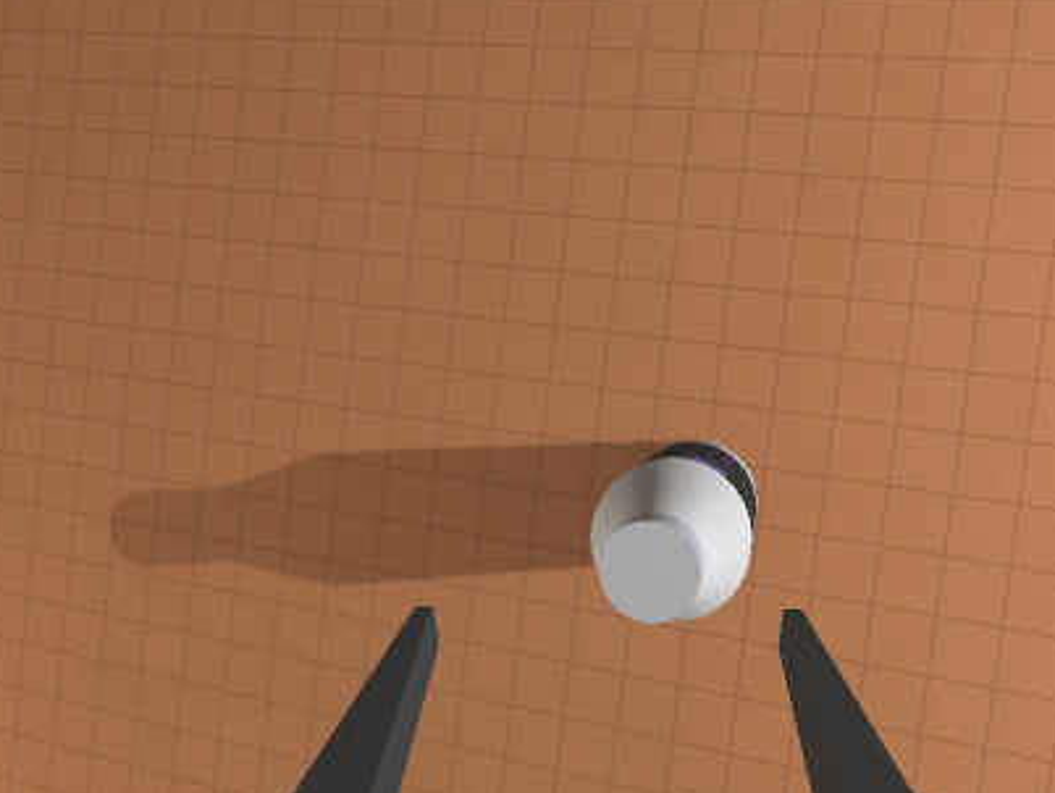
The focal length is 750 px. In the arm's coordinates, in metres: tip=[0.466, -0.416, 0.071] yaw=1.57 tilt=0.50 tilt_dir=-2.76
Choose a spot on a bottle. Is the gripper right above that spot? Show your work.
Bottle: at (662, 547)
Spot straight below the gripper: (663, 543)
Offset right in the picture ~ 0.000 m
Offset up in the picture ~ -0.002 m
Picture right, in the arm's axes = (cos(yaw), sin(yaw)) = (cos(1.57), sin(1.57)) = (0.001, 1.000)
Picture up, in the arm's axes = (-sin(yaw), cos(yaw)) = (-1.000, 0.001)
Move = offset right * picture right + offset up * picture up = 0.000 * (0.001, 1.000) + (-0.002) * (-1.000, 0.001) = (0.002, 0.000) m
Goal = tip + move = (0.466, -0.416) + (0.002, 0.000) = (0.468, -0.416) m
Length of the move = sqrt(0.002**2 + 0.000**2) = 0.002 m
Lined up (within 0.02 m)? 0.002 < 0.02, so yes
